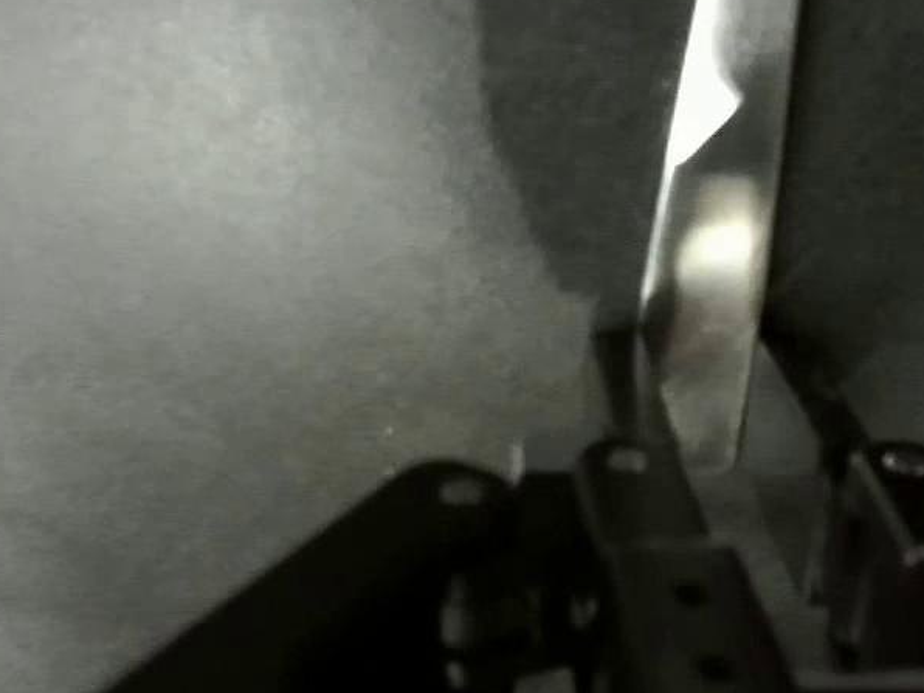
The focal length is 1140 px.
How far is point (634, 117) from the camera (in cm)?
15.4
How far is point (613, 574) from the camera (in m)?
0.098
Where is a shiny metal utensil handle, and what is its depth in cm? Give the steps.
Pixel: (730, 99)
Opposite edges: (677, 87), (786, 106)
Size in pixels = sqrt((786 - 677)^2 + (106 - 87)^2) = 111 px
Actual size ≈ 1.5 cm
Distance from the camera = focal length * actual size / size in pixels = 1140 * 1.5 / 111 = 15.4 cm
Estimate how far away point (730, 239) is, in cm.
16.0
